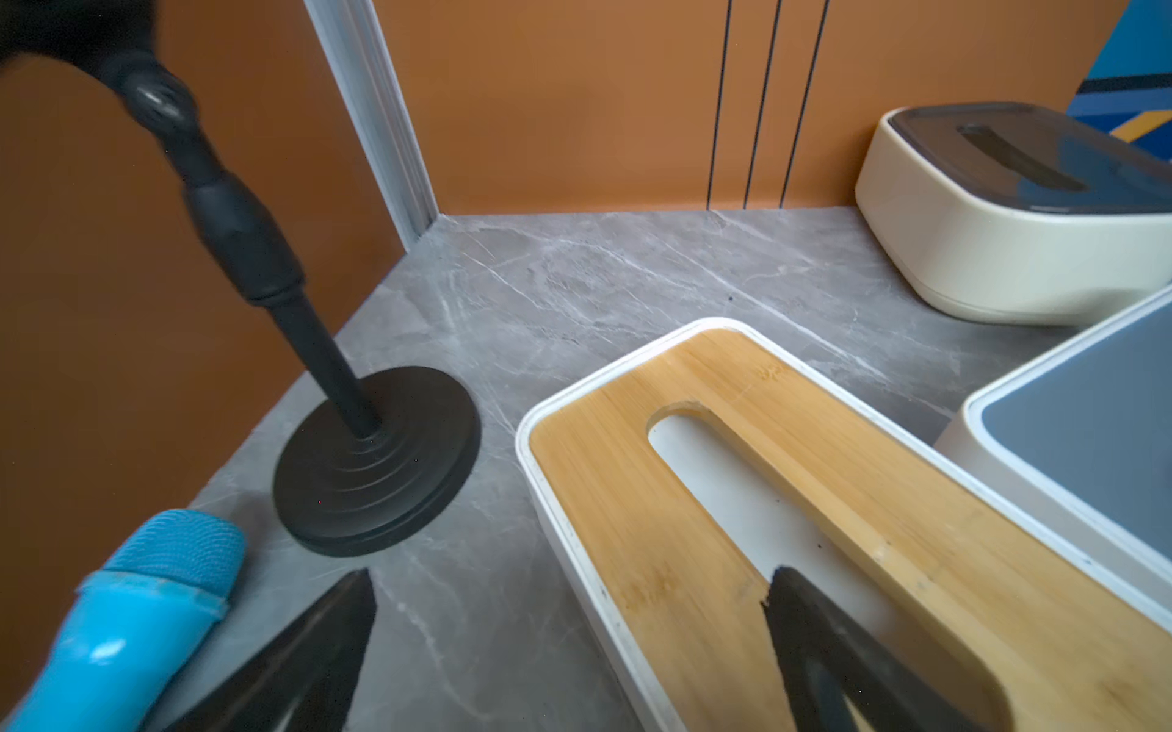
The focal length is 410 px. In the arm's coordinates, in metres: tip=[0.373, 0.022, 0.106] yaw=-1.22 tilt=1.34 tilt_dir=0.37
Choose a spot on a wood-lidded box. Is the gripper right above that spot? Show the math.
Wood-lidded box: pixel (603, 474)
Where the gripper would land: (595, 702)
Error right in the image ≈ 0.008 m
Error up in the image ≈ 0.052 m
Image right, in the arm's axes = (cos(yaw), sin(yaw)) = (cos(-1.22), sin(-1.22)) = (0.344, -0.939)
Image up, in the arm's axes = (-sin(yaw), cos(yaw)) = (0.939, 0.344)
Move = error right × image right + error up × image up = 0.008 × (0.344, -0.939) + 0.052 × (0.939, 0.344) = (0.052, 0.010) m
Goal = tip + move = (0.373, 0.022) + (0.052, 0.010) = (0.425, 0.032) m
Distance to move = √(0.052² + 0.010²) = 0.053 m
Lined up (within 0.02 m)? 0.053 ≥ 0.02, so no
